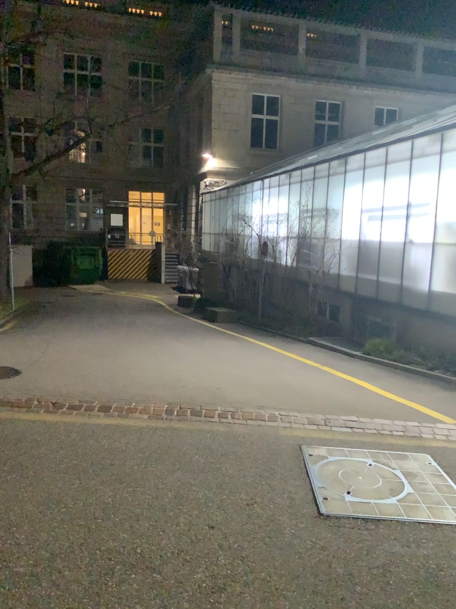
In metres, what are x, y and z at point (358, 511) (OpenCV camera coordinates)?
(0.85, 1.37, 3.24)

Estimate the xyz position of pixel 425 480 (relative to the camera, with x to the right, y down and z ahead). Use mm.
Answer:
(1467, 1351, 3734)

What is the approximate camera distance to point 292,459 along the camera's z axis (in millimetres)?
4004

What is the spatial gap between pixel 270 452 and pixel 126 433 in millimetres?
1243

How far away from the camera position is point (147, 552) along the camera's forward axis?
8.93 feet

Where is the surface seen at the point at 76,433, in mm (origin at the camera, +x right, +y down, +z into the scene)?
(-1269, 1134, 4238)

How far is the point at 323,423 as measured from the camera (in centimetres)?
477

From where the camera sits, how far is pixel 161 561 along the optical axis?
2.65 metres

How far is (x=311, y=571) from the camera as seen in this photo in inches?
104

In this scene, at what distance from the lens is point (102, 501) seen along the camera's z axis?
3.20m

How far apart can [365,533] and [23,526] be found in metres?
2.00

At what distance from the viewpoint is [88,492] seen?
330cm

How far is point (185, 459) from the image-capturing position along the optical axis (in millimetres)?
3904

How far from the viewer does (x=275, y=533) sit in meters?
2.97
